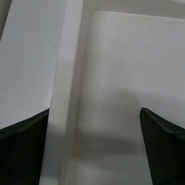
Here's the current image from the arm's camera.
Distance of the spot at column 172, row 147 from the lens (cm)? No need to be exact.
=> The spot at column 172, row 147 sits about 8 cm away.
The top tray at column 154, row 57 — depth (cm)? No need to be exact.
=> Depth: 15 cm.
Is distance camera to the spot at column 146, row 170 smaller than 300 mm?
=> yes
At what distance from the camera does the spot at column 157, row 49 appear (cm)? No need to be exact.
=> Roughly 15 cm from the viewpoint.
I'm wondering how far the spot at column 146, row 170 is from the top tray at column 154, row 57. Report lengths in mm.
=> Straight line: 108 mm.
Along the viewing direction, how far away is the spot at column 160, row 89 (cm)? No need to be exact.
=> I'd estimate 14 cm.
